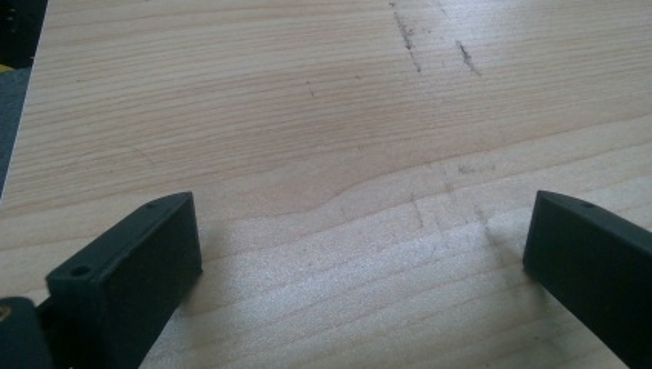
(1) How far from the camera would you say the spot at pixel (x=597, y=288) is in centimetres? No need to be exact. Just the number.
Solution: 7
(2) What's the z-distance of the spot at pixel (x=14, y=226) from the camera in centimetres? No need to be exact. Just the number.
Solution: 10
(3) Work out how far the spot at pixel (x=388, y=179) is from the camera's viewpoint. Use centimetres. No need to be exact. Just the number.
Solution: 11
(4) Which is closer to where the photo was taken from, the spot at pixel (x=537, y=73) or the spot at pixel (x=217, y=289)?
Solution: spot at pixel (x=217, y=289)
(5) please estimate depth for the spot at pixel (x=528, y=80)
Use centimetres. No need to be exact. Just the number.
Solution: 13
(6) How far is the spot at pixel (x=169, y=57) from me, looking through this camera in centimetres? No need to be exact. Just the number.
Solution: 13
